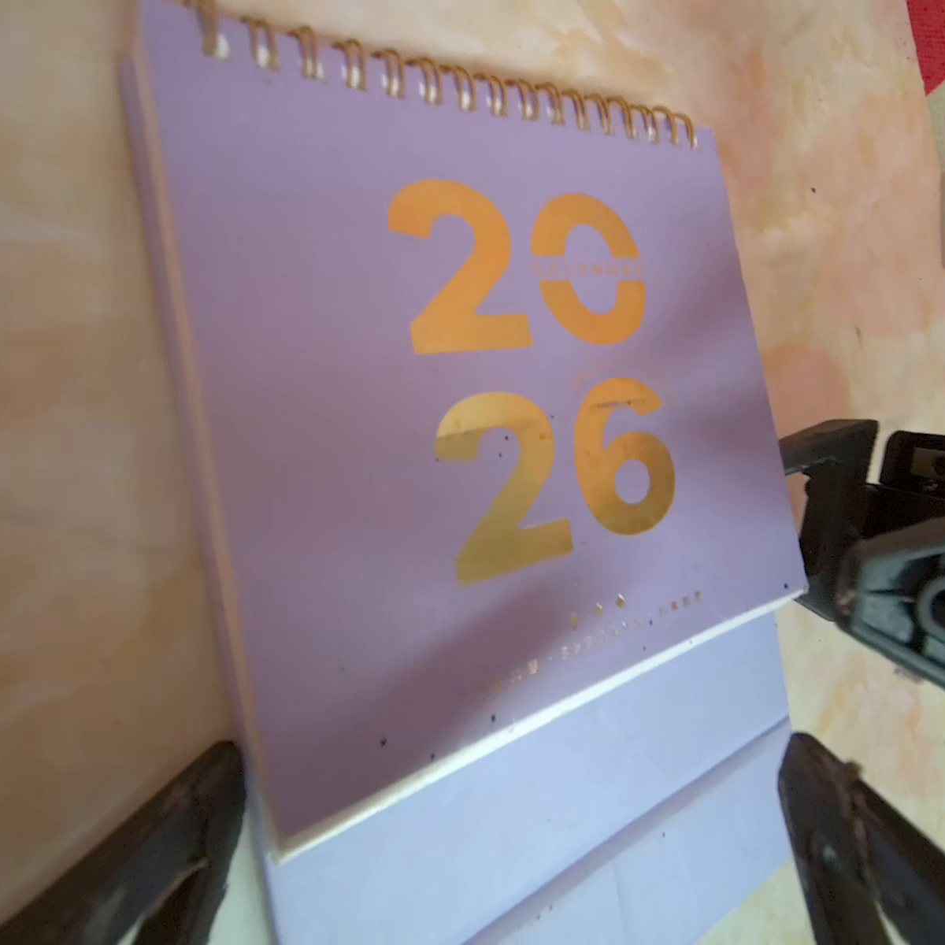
gripper tip distance to the lilac calendar @ x=495, y=513 = 4.4 cm.
